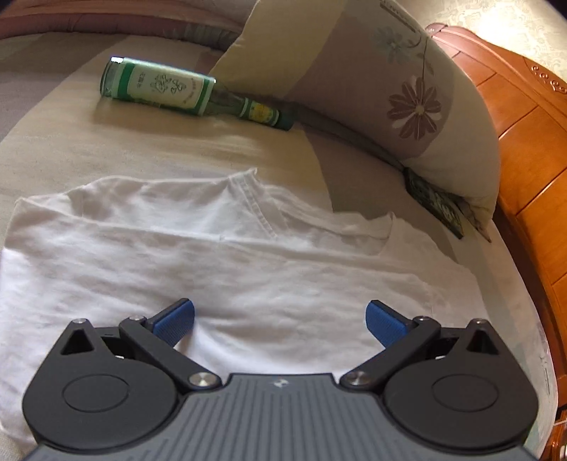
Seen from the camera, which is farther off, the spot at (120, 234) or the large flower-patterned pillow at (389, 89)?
large flower-patterned pillow at (389, 89)
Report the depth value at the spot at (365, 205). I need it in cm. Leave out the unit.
30.0
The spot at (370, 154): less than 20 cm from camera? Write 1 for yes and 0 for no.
0
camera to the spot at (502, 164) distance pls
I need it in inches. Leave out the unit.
25.8
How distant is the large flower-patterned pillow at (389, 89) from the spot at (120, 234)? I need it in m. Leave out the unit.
0.377
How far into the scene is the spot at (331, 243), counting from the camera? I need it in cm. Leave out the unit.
23.0
